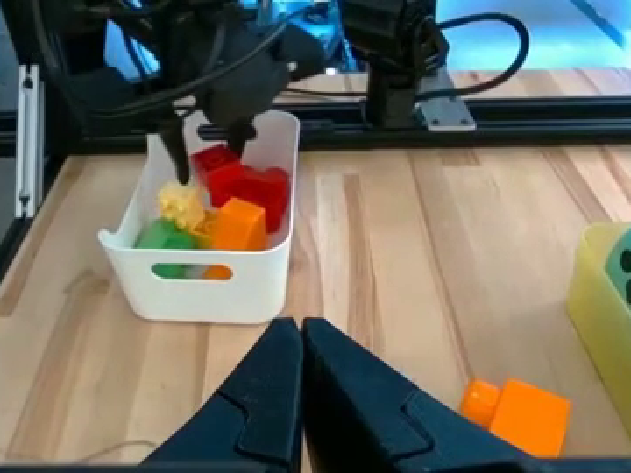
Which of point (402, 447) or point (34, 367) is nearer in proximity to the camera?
point (402, 447)

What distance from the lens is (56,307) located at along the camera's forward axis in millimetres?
441

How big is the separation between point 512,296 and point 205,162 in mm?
273

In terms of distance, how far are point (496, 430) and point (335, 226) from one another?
241 millimetres

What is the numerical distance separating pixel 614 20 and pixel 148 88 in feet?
11.04

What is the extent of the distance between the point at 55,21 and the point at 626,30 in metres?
3.31

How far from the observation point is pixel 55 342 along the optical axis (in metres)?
0.41

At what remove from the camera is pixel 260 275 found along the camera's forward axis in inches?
15.70

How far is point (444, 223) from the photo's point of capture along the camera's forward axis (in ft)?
1.75

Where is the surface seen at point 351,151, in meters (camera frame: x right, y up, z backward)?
(0.036, 0.091, -0.626)

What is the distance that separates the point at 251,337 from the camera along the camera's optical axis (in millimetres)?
425

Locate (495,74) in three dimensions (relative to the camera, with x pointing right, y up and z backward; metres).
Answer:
(0.227, 0.208, -0.765)

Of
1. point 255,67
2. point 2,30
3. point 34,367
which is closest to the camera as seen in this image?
point 255,67

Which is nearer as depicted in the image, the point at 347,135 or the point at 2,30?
the point at 347,135

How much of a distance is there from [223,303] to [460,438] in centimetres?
36.1

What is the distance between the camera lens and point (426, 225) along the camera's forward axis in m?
0.53

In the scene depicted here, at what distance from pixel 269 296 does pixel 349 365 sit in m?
0.34

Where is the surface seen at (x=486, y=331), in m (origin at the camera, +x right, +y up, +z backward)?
(0.125, -0.071, -0.437)

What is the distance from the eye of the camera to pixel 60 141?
59.6 cm

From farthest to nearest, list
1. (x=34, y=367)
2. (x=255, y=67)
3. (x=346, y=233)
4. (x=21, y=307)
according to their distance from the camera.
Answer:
(x=346, y=233)
(x=21, y=307)
(x=34, y=367)
(x=255, y=67)

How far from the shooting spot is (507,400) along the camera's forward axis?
35.5 centimetres

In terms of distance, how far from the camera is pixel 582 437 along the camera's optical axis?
0.37 metres

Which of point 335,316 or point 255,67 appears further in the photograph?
point 335,316
